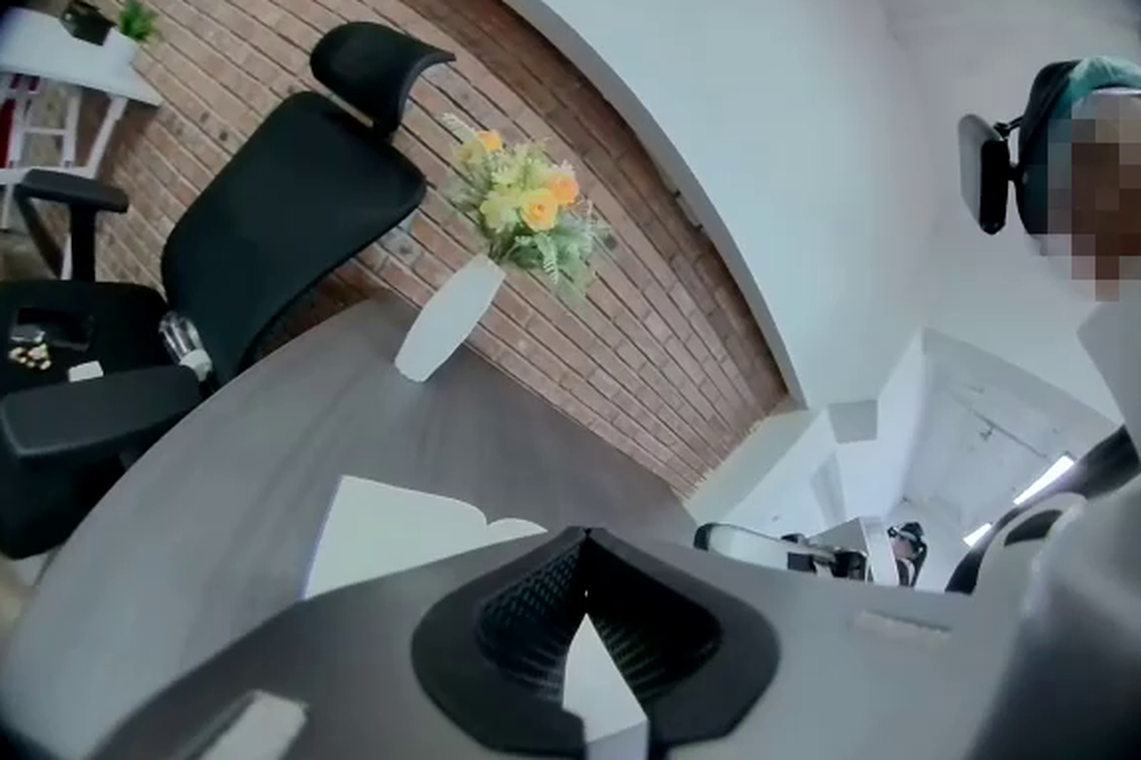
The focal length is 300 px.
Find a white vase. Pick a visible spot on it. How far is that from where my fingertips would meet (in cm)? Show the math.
Where the fingertips would meet: pixel (599, 528), depth ≈ 11.0 cm
White vase: pixel (453, 312), depth ≈ 42.0 cm
Ahead = object depth − fingertip depth = 42.0 − 11.0 = 31.0 cm
Right of the fingertips ≈ -19.5 cm
Down from the fingertips ≈ -17.2 cm
Straight-line distance = √(ahead² + right² + down²) = √(31.0² + (-19.5)² + (-17.2)²) = 40.5 cm
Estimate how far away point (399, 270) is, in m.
0.629
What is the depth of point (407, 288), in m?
0.650
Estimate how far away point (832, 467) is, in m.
1.220
